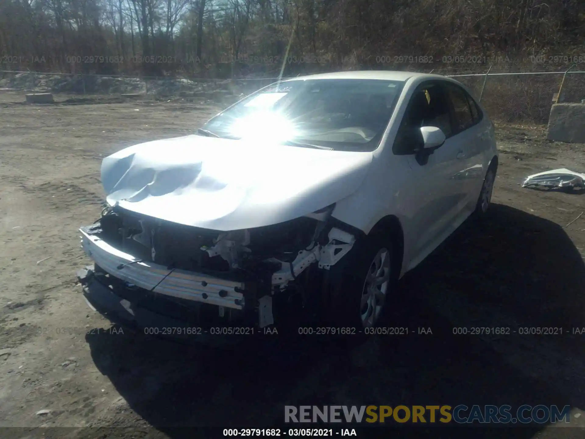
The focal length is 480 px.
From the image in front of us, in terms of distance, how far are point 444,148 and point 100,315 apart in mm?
3107

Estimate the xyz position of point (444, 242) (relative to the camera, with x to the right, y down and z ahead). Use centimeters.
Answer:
(160, 24, 498)

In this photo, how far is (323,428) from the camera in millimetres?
2652

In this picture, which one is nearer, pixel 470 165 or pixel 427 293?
pixel 427 293

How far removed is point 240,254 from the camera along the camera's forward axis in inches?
108

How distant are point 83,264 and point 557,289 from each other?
4.32m

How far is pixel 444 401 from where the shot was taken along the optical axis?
2.82 metres

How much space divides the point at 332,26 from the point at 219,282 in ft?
82.7

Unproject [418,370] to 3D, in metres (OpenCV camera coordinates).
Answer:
(0.81, 0.98, 3.08)

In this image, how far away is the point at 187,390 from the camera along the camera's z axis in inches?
113

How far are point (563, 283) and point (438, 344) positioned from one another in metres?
1.73

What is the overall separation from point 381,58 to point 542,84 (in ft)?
32.1

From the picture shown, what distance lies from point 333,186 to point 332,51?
80.0 ft

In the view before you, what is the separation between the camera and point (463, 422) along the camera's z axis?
2.70 metres

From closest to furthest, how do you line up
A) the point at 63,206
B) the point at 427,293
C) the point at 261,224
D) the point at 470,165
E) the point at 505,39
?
the point at 261,224 < the point at 427,293 < the point at 470,165 < the point at 63,206 < the point at 505,39

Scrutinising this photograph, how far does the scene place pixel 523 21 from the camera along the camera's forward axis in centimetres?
1845

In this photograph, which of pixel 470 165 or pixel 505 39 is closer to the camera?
pixel 470 165

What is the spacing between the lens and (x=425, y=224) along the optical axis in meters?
3.93

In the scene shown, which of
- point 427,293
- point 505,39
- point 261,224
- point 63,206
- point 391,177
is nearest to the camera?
point 261,224

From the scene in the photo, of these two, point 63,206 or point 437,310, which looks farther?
point 63,206

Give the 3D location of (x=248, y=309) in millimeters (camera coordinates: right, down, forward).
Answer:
(-239, 491, 2588)

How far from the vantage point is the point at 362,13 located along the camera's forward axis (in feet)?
77.3

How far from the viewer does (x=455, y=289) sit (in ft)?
13.6
